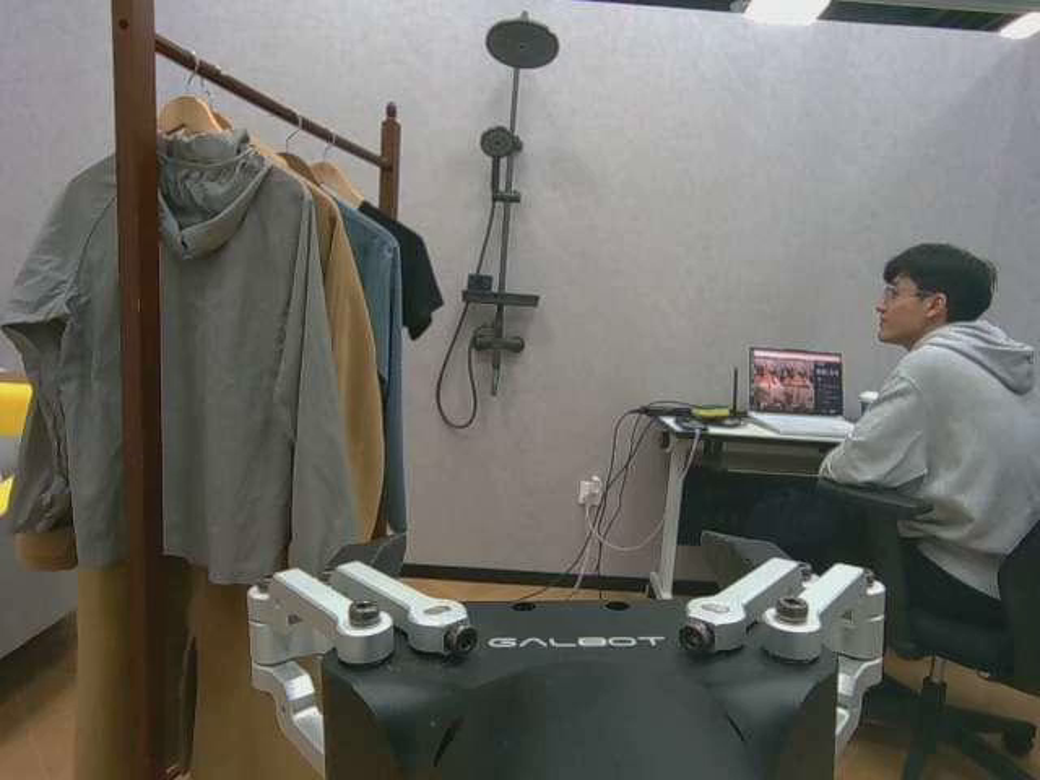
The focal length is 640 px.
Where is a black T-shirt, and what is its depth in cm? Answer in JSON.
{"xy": [420, 293], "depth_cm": 141.4}
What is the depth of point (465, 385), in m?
2.459
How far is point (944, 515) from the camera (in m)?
1.389
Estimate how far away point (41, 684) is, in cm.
170.2
